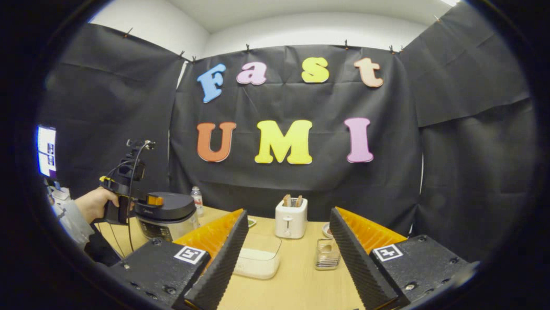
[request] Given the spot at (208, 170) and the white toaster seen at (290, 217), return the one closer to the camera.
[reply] The white toaster seen at (290, 217).
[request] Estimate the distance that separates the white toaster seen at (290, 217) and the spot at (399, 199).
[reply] 75.9 cm.
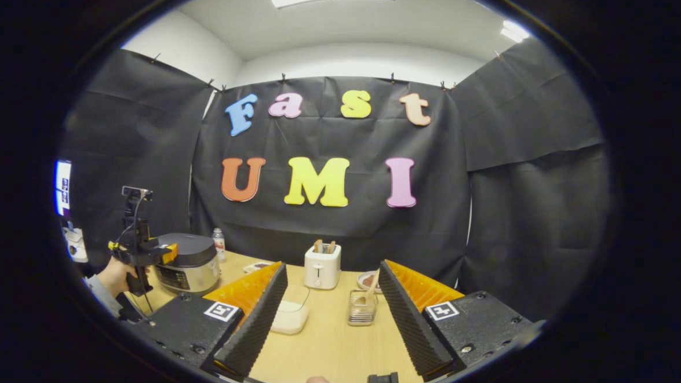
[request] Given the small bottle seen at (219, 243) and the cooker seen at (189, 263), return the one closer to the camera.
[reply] The cooker.
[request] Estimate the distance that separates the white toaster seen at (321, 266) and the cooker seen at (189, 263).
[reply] 45.5 cm.
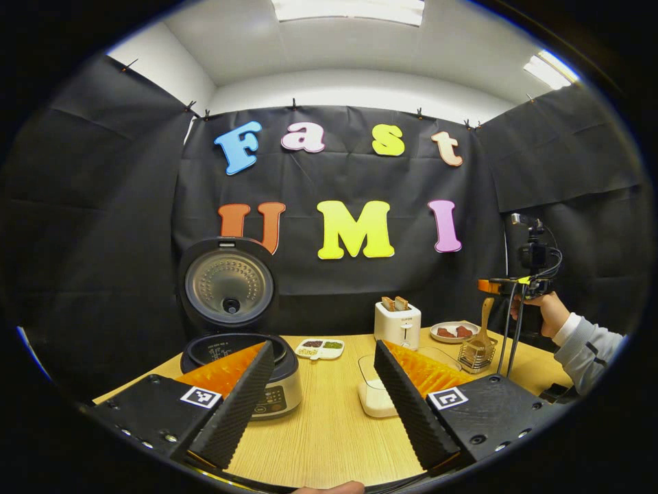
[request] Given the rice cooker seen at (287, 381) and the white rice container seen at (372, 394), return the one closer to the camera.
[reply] The rice cooker.
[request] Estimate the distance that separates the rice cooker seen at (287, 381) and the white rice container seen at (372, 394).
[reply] 20.4 cm.
